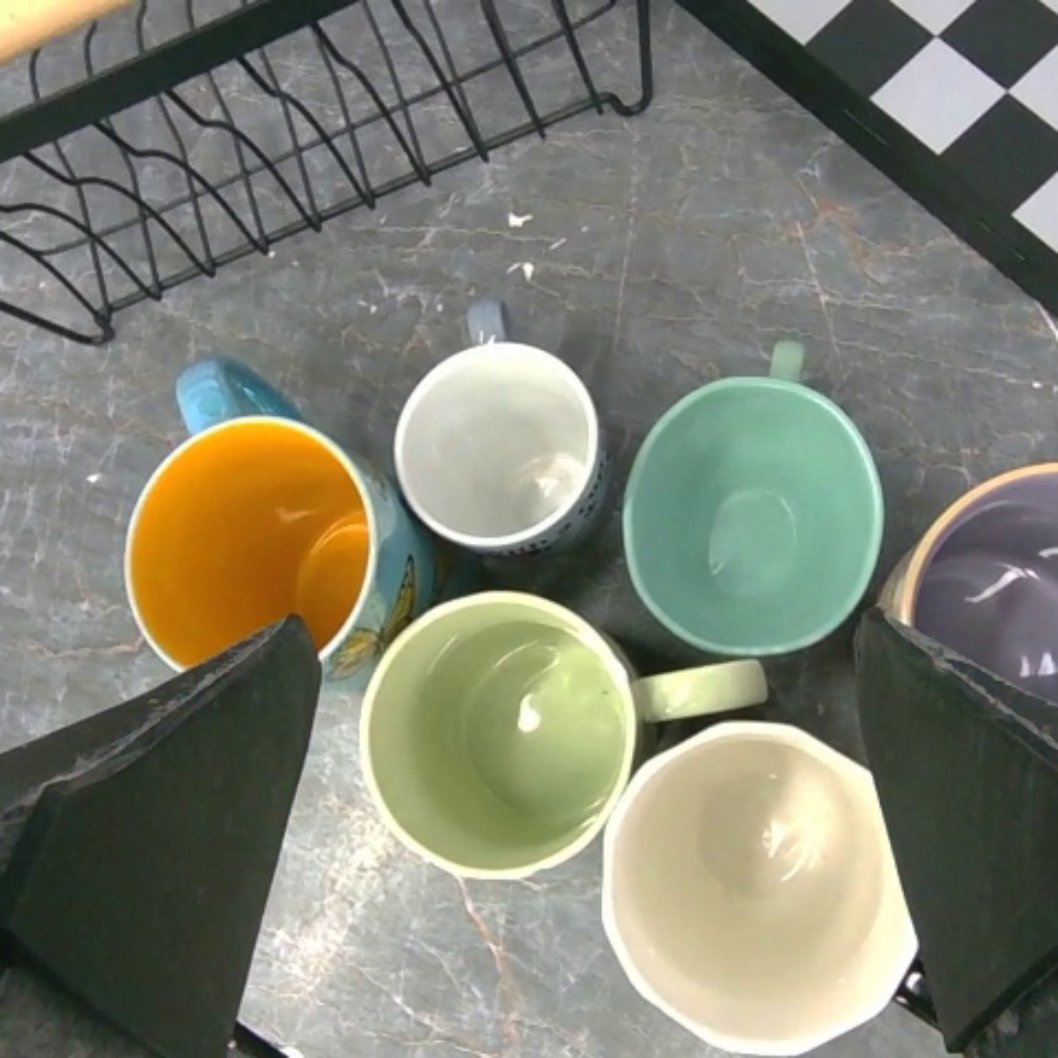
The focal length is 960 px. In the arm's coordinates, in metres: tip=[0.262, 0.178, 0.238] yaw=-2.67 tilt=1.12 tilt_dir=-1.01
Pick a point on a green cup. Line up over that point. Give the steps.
Green cup: at (757, 486)
Going straight down, the gripper lands at: (673, 692)
Gap right in the image ≈ 0.027 m
Gap up in the image ≈ 0.083 m
Image right, in the arm's axes = (cos(yaw), sin(yaw)) = (cos(-2.67), sin(-2.67)) = (-0.891, -0.454)
Image up, in the arm's axes = (-sin(yaw), cos(yaw)) = (0.454, -0.891)
Move = gap right × image right + gap up × image up = 0.027 × (-0.891, -0.454) + 0.083 × (0.454, -0.891) = (0.014, -0.086) m
New position = tip + move = (0.262, 0.178) + (0.014, -0.086) = (0.276, 0.092) m
Distance to move = √(0.014² + (-0.086)²) = 0.087 m
Lined up already (within 0.02 m)? 0.087 ≥ 0.02, so no
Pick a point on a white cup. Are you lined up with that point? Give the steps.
White cup: at (497, 428)
Going straight down, the gripper lands at: (673, 692)
Gap right in the image ≈ -0.062 m
Gap up in the image ≈ 0.092 m
Image right, in the arm's axes = (cos(yaw), sin(yaw)) = (cos(-2.67), sin(-2.67)) = (-0.891, -0.454)
Image up, in the arm's axes = (-sin(yaw), cos(yaw)) = (0.454, -0.891)
Move = gap right × image right + gap up × image up = -0.062 × (-0.891, -0.454) + 0.092 × (0.454, -0.891) = (0.097, -0.054) m
New position = tip + move = (0.262, 0.178) + (0.097, -0.054) = (0.359, 0.124) m
Distance to move = √(0.097² + (-0.054)²) = 0.111 m
Lined up (within 0.02 m)? 0.111 ≥ 0.02, so no
